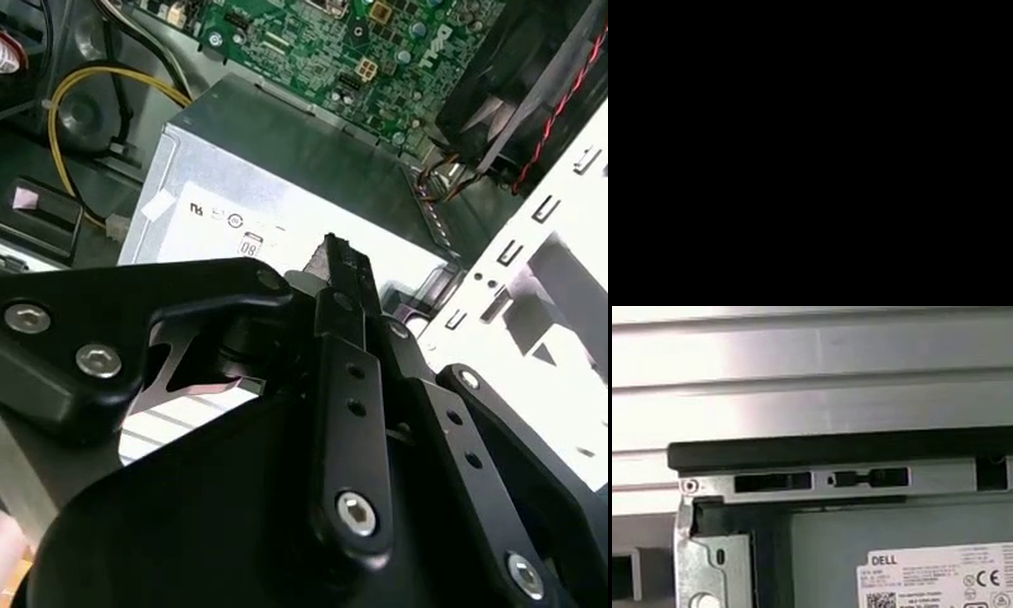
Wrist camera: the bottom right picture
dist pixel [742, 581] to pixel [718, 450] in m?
0.045
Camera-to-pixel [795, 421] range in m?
0.394
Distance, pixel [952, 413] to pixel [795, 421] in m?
0.098
